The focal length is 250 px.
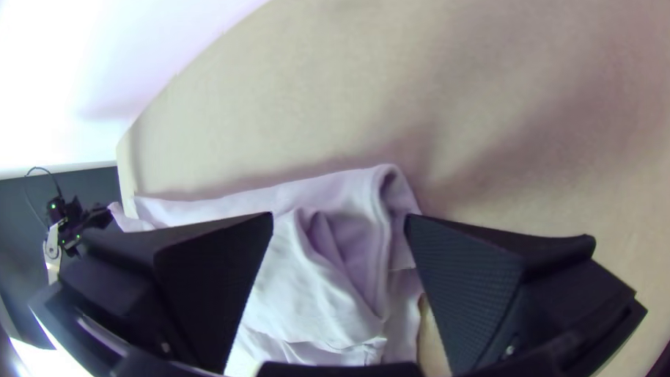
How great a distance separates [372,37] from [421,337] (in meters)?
0.18

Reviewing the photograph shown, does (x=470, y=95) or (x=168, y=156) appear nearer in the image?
(x=470, y=95)

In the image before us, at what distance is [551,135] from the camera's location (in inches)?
3.09

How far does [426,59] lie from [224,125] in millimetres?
165

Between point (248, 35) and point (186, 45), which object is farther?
point (186, 45)

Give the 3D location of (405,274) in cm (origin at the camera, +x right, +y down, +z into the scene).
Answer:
(3.6, 4.5, 12.2)

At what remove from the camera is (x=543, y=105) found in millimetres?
78

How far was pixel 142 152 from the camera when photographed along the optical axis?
363 millimetres

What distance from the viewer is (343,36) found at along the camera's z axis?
0.401 feet

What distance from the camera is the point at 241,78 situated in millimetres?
173

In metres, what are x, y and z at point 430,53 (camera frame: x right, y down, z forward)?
(0.046, -0.062, 0.101)

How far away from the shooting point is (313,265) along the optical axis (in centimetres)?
12.4

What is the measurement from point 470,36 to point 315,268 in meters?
0.14

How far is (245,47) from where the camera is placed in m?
0.17

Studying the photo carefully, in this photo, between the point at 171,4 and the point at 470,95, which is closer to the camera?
the point at 470,95

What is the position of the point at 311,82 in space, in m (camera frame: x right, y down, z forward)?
(-0.014, -0.062, 0.140)

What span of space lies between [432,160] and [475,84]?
4.2cm

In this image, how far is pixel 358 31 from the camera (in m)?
0.12

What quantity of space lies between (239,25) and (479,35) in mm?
183

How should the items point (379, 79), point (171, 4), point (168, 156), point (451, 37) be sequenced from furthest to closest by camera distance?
point (168, 156) → point (171, 4) → point (379, 79) → point (451, 37)

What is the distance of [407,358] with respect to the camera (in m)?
0.13

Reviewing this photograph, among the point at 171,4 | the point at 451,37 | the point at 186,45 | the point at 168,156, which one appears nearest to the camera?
the point at 451,37

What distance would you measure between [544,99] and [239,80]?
0.20m
